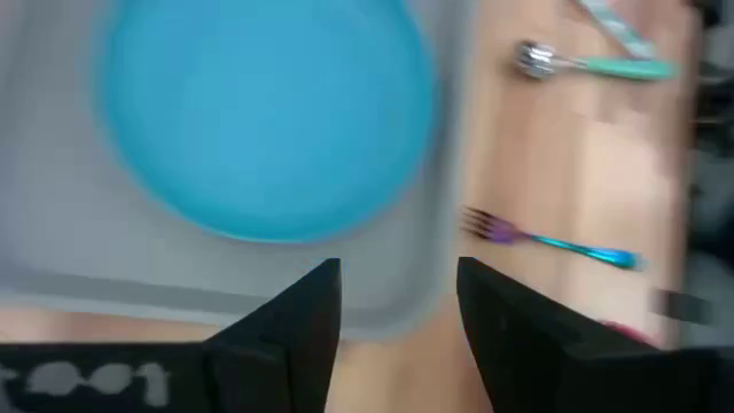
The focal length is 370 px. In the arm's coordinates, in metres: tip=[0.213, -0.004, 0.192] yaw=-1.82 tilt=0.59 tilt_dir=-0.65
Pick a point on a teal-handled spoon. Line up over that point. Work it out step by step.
Teal-handled spoon: pixel (539, 62)
Going straight down, the gripper lands at: (320, 278)
Offset right in the image: about 0.220 m
Offset up in the image: about 0.220 m
Image right, in the arm's axes = (cos(yaw), sin(yaw)) = (cos(-1.82), sin(-1.82)) = (-0.247, -0.969)
Image up, in the arm's axes = (-sin(yaw), cos(yaw)) = (0.969, -0.247)
Move = offset right * image right + offset up * image up = 0.220 * (-0.247, -0.969) + 0.220 * (0.969, -0.247) = (0.159, -0.268) m
Target = tip + move = (0.213, -0.004) + (0.159, -0.268) = (0.372, -0.272) m
Distance to move = sqrt(0.159^2 + (-0.268)^2) = 0.312 m
Lined up before the move (within 0.02 m)? 0.312 >= 0.02, so no
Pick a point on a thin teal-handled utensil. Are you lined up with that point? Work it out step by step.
Thin teal-handled utensil: pixel (487, 227)
Going straight down, the gripper lands at: (320, 278)
Offset right in the image: about 0.157 m
Offset up in the image: about 0.048 m
Image right, in the arm's axes = (cos(yaw), sin(yaw)) = (cos(-1.82), sin(-1.82)) = (-0.247, -0.969)
Image up, in the arm's axes = (-sin(yaw), cos(yaw)) = (0.969, -0.247)
Move = offset right * image right + offset up * image up = 0.157 * (-0.247, -0.969) + 0.048 * (0.969, -0.247) = (0.008, -0.164) m
Target = tip + move = (0.213, -0.004) + (0.008, -0.164) = (0.221, -0.168) m
Distance to move = sqrt(0.008^2 + (-0.164)^2) = 0.164 m
Lined up (within 0.02 m)? 0.164 >= 0.02, so no
